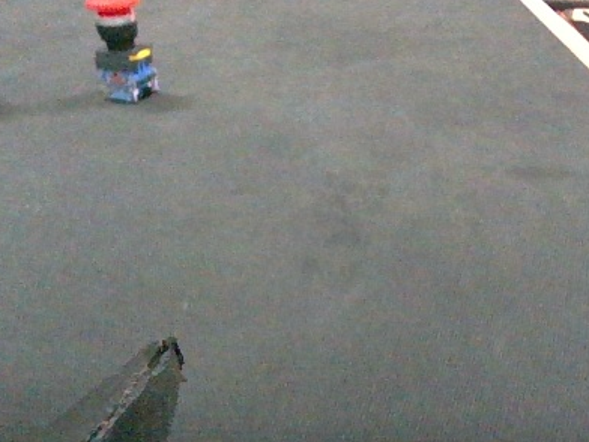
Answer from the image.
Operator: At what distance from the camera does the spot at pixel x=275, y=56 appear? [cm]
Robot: The depth is 61.8 centimetres.
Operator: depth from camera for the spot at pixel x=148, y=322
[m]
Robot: Approximately 0.278 metres.
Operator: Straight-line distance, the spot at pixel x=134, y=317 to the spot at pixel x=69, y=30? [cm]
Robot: My estimate is 54.8 centimetres.
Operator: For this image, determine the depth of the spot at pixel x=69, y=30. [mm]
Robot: That's 725 millimetres.
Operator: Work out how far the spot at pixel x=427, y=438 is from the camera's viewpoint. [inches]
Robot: It's 8.8 inches away.
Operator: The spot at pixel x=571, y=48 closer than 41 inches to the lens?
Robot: Yes
